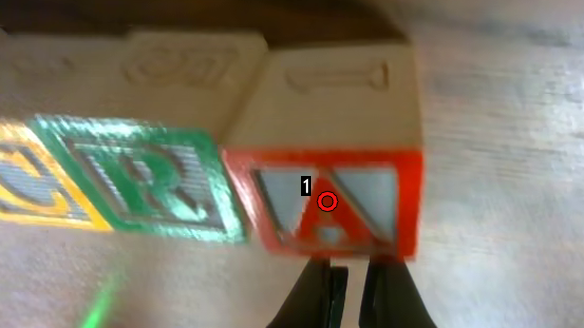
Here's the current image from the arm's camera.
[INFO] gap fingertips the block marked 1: 2 in
